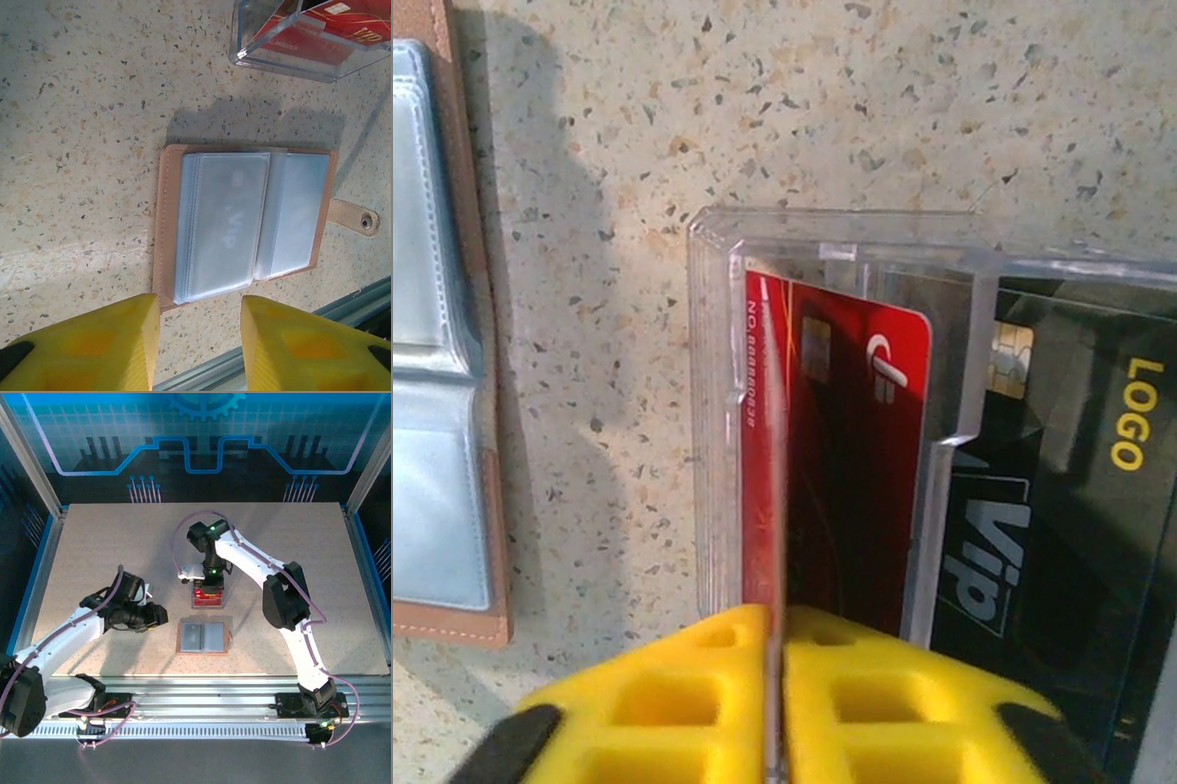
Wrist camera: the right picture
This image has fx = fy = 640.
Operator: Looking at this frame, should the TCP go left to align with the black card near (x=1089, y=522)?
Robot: nope
